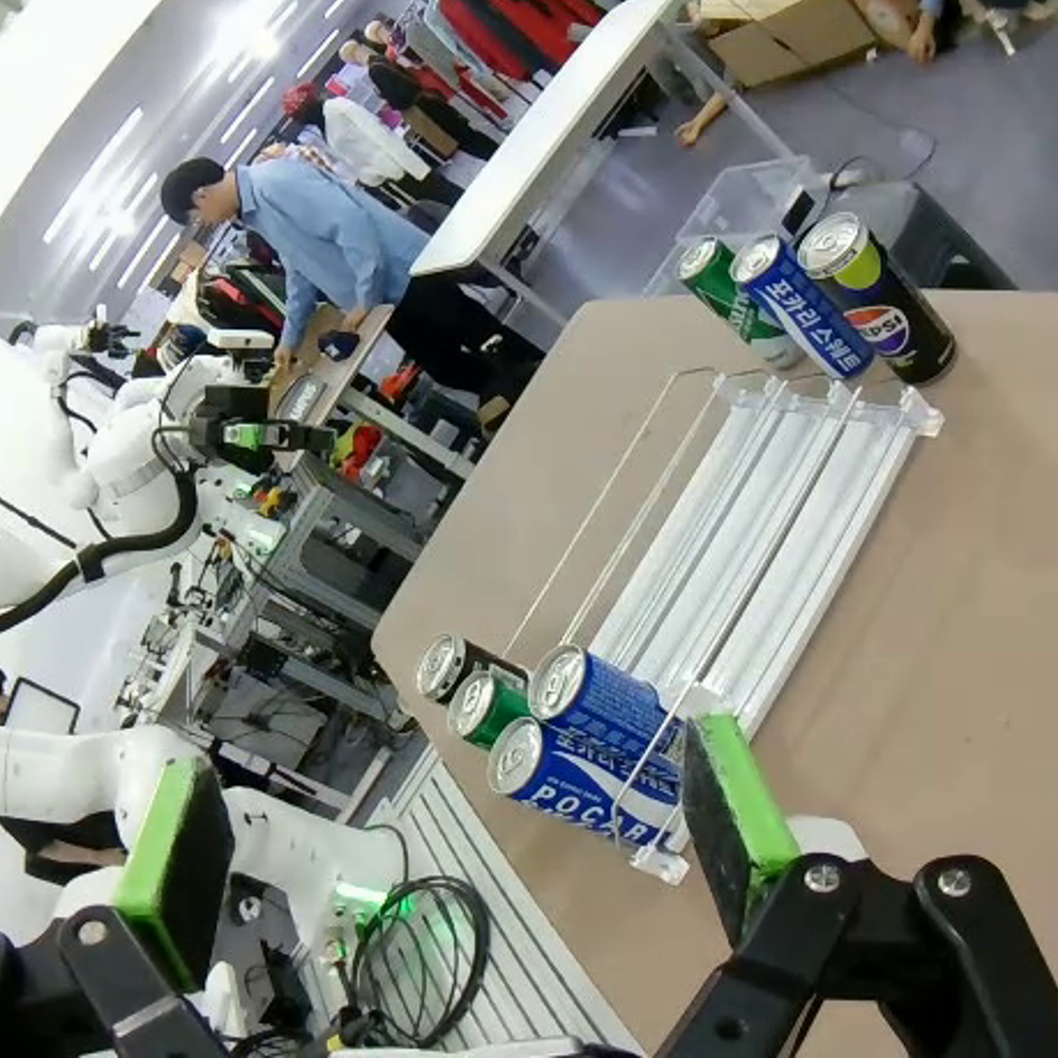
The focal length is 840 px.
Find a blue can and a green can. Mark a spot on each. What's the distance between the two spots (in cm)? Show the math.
Blue can: at (771, 275), depth ≈ 58.5 cm
Green can: at (489, 701), depth ≈ 56.8 cm
Gap in the image plane ≈ 37.2 cm
Depth gap = 58.5 − 56.8 = 1.7 cm
Total distance = √(gap in the image plane² + depth gap²) = √(37.2² + 1.7²) = 37.2 cm
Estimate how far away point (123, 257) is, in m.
3.87
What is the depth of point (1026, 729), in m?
0.39
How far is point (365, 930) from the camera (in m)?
0.99
